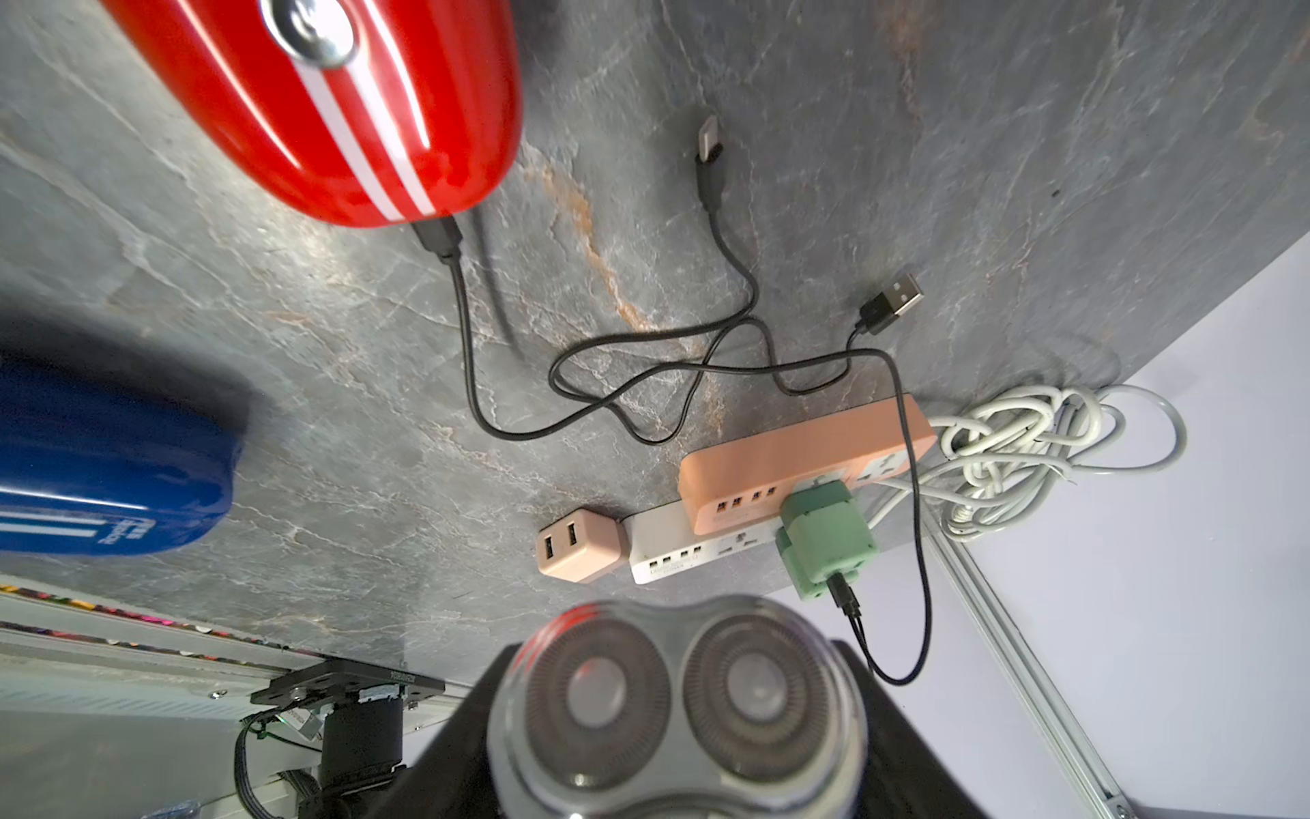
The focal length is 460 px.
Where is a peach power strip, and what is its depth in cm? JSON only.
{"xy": [739, 479], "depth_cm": 26.4}
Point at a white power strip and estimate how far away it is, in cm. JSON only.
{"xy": [671, 550], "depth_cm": 30.6}
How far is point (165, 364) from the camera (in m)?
0.134
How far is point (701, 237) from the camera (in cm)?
15.7
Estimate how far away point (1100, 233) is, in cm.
22.7
